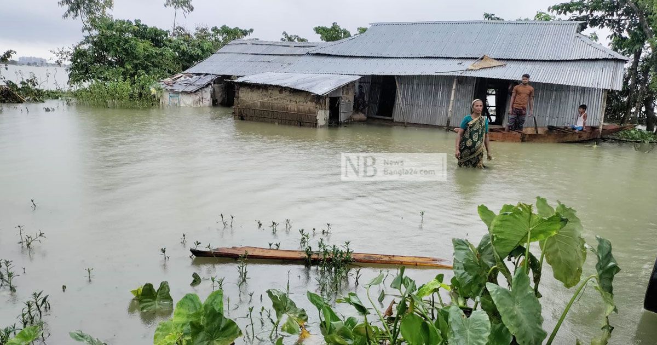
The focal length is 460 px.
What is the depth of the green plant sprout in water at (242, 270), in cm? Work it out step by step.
Edges: (241, 254), (242, 284)
Actual span ≈ 25.2 cm
Span in pixels = sqrt((242 - 241)^2 + (284 - 254)^2) = 30 px
Depth = focal length * actual span / span in pixels = 460 * 25.2 / 30 = 386.4 cm
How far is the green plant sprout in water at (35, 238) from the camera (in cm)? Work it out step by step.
Edges: (23, 246), (43, 231)
Actual span ≈ 23.4 cm
Span in pixels = sqrt((43 - 23)^2 + (246 - 231)^2) = 25 px
Depth = focal length * actual span / span in pixels = 460 * 23.4 / 25 = 430.6 cm
